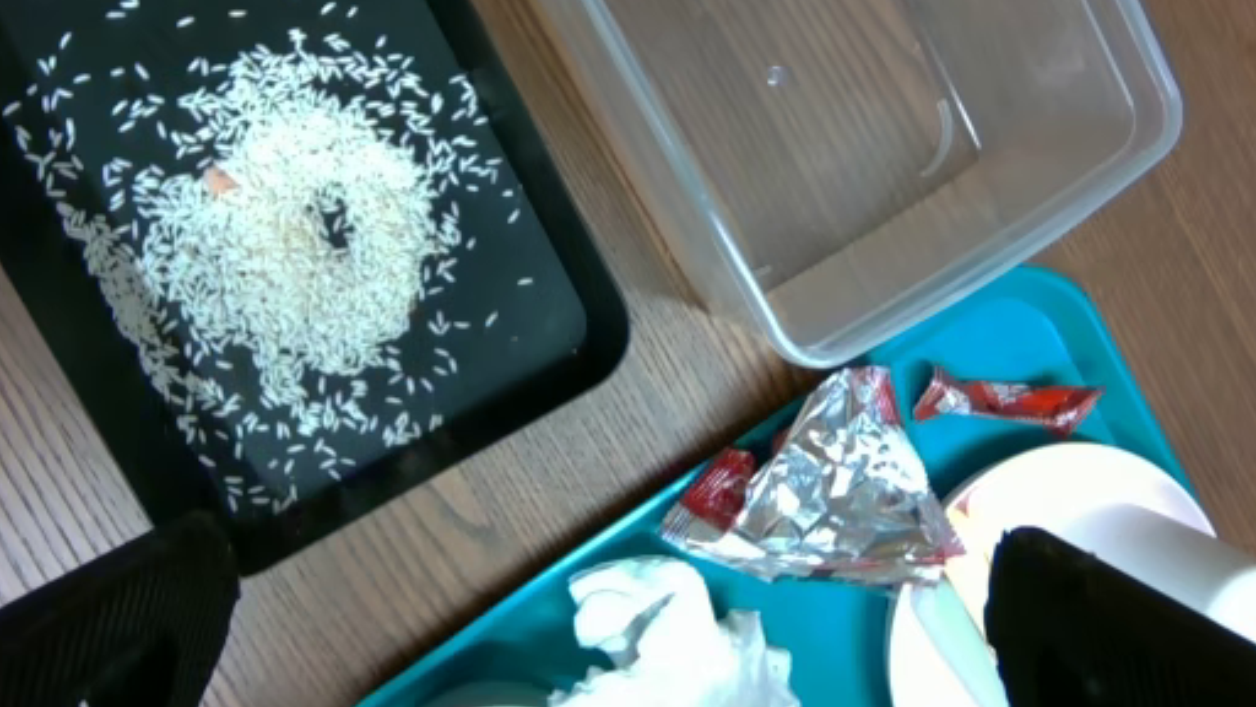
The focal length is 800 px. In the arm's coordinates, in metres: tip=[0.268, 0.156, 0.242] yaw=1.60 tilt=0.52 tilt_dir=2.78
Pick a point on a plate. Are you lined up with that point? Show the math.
Plate: pixel (1060, 482)
Spot straight below the gripper: (482, 367)
Error right in the picture ≈ 0.268 m
Error up in the picture ≈ -0.054 m
Picture right, in the arm's axes = (cos(yaw), sin(yaw)) = (cos(1.60), sin(1.60)) = (-0.029, 1.000)
Picture up, in the arm's axes = (-sin(yaw), cos(yaw)) = (-1.000, -0.029)
Move = error right · picture right + error up · picture up = 0.268 · (-0.029, 1.000) + (-0.054) · (-1.000, -0.029) = (0.046, 0.270) m
Target = tip + move = (0.268, 0.156) + (0.046, 0.270) = (0.314, 0.426) m
Distance to move = √(0.046² + 0.270²) = 0.274 m
Lined up (within 0.02 m)? 0.274 ≥ 0.02, so no
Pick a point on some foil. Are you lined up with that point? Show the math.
Foil: pixel (837, 519)
Spot straight below the gripper: (482, 367)
Error right in the picture ≈ 0.145 m
Error up in the picture ≈ -0.061 m
Picture right, in the arm's axes = (cos(yaw), sin(yaw)) = (cos(1.60), sin(1.60)) = (-0.029, 1.000)
Picture up, in the arm's axes = (-sin(yaw), cos(yaw)) = (-1.000, -0.029)
Move = error right · picture right + error up · picture up = 0.145 · (-0.029, 1.000) + (-0.061) · (-1.000, -0.029) = (0.057, 0.147) m
Target = tip + move = (0.268, 0.156) + (0.057, 0.147) = (0.325, 0.303) m
Distance to move = √(0.057² + 0.147²) = 0.158 m
Lined up (within 0.02 m)? 0.158 ≥ 0.02, so no
